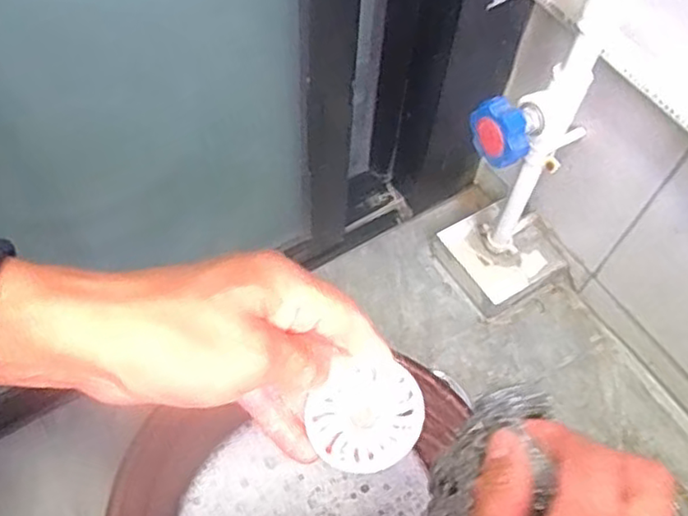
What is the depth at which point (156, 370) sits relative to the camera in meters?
0.25

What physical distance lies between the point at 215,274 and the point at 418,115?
0.45 m

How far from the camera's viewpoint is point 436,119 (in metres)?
0.65

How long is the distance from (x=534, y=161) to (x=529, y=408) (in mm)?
316

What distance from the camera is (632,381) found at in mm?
691

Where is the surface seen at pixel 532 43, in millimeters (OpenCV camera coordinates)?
(174, -199, 610)

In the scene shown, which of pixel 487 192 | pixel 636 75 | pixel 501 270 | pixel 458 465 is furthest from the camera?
pixel 487 192

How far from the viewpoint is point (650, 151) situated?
55.8 centimetres

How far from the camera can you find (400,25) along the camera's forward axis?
0.59 meters

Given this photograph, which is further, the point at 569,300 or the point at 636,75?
the point at 569,300

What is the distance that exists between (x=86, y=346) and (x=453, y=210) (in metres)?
0.59

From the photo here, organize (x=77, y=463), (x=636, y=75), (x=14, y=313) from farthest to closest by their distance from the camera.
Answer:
(x=77, y=463), (x=636, y=75), (x=14, y=313)

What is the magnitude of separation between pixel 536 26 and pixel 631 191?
0.17 meters

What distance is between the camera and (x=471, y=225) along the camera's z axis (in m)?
0.73

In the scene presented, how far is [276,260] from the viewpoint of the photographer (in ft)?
0.92

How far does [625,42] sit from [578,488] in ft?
1.17

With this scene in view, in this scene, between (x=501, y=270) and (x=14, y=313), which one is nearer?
(x=14, y=313)

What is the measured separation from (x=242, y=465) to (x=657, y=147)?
46.0 cm

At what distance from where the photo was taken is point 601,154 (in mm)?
612

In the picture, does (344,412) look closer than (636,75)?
Yes

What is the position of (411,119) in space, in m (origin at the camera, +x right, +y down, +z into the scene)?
(0.070, -0.144, 0.676)

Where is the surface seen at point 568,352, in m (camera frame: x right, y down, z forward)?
(0.240, 0.101, 0.708)

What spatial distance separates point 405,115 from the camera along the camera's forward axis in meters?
0.67
